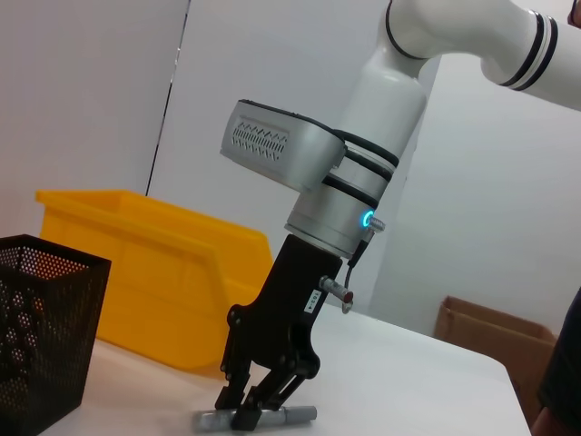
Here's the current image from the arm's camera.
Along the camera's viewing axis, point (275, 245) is 0.897 metres out.
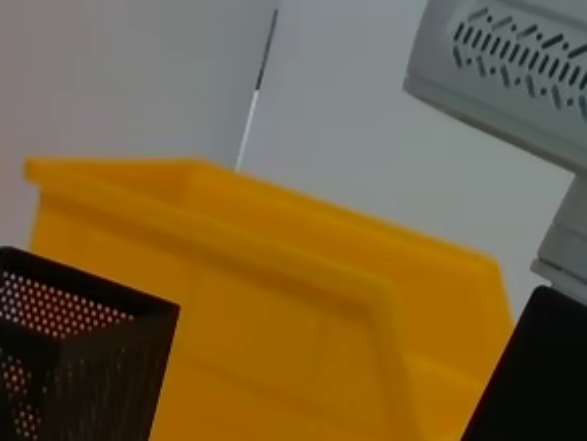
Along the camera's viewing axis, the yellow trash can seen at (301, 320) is 0.504 metres out.
